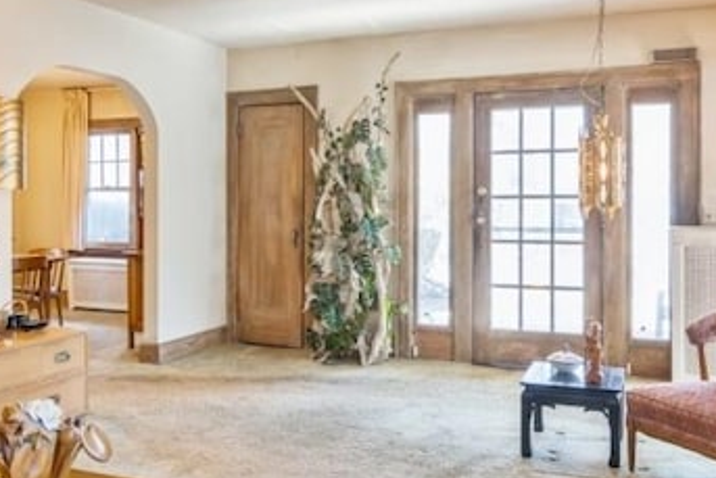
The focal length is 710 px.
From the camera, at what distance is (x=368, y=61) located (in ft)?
18.7

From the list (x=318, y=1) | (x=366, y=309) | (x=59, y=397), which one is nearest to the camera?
(x=59, y=397)

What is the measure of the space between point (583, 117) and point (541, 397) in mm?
2445

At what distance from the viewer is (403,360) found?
564 centimetres

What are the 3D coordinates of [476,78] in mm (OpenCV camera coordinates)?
(908, -1227, 5331)

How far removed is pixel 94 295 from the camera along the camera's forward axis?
8.14 meters

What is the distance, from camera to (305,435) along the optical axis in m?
3.93

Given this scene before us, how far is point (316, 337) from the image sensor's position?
18.8 feet

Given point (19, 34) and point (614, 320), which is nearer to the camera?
point (19, 34)

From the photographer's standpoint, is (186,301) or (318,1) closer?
(318,1)

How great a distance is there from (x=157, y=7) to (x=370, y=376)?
2971mm

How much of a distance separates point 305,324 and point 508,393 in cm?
199

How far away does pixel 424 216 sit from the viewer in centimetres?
565

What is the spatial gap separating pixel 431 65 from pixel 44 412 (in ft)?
13.8

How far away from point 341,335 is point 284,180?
1.43 m

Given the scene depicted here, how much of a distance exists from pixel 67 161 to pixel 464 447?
609 centimetres

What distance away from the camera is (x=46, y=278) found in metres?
6.72

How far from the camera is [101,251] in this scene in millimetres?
7927

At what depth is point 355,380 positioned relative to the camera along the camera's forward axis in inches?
199

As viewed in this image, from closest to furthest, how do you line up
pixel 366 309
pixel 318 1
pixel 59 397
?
pixel 59 397 → pixel 318 1 → pixel 366 309

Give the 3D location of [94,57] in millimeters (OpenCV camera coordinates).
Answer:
(-1773, -1230, 4764)

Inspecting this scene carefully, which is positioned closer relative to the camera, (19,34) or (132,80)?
(19,34)

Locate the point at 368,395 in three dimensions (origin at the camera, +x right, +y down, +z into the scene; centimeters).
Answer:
(7, 101, 469)
